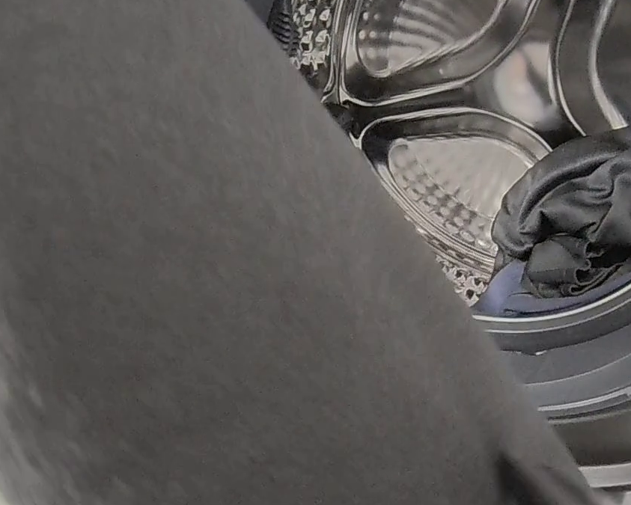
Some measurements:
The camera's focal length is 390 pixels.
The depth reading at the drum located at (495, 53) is 35 cm.
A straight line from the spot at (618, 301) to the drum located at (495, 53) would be 29 cm long.
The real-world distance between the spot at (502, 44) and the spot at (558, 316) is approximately 29 cm.
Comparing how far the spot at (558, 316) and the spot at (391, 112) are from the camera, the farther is the spot at (391, 112).
